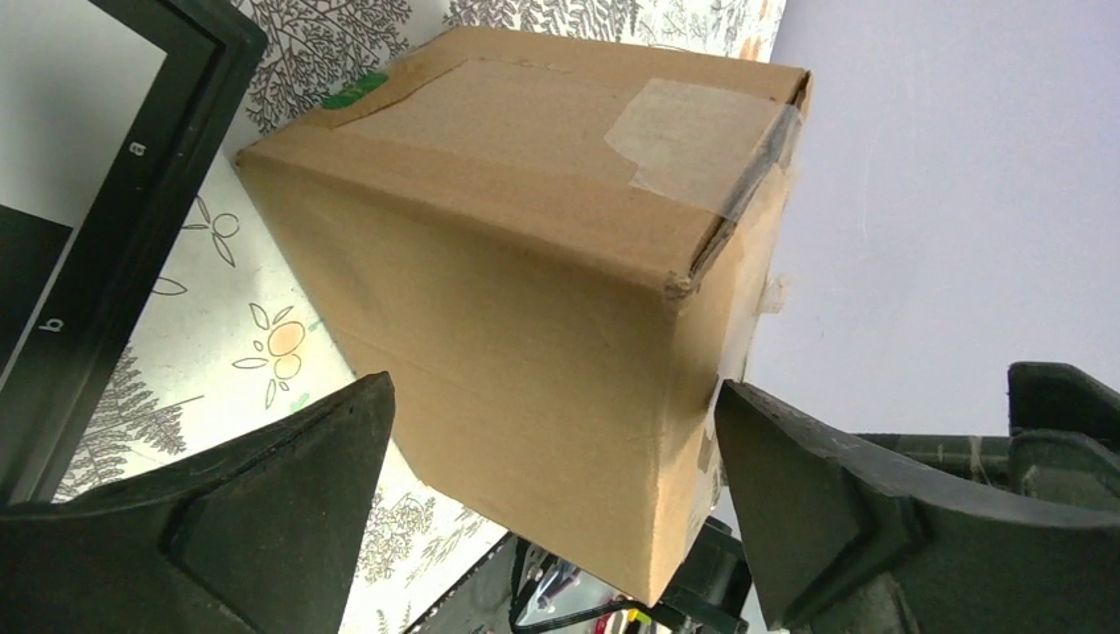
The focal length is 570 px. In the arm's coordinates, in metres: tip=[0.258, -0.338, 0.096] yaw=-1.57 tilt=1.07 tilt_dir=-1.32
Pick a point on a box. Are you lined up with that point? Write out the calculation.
Box: pixel (523, 205)
Going straight down, the gripper lands at: (554, 394)
Error right in the picture: about -0.007 m
Error up in the picture: about 0.056 m
Picture right, in the arm's axes = (cos(yaw), sin(yaw)) = (cos(-1.57), sin(-1.57)) = (0.001, -1.000)
Picture up, in the arm's axes = (-sin(yaw), cos(yaw)) = (1.000, 0.001)
Move = error right * picture right + error up * picture up = -0.007 * (0.001, -1.000) + 0.056 * (1.000, 0.001) = (0.056, 0.007) m
New position = tip + move = (0.258, -0.338) + (0.056, 0.007) = (0.314, -0.331) m
Distance to move = sqrt(0.056^2 + 0.007^2) = 0.056 m
Lined up (within 0.02 m)? 0.056 >= 0.02, so no
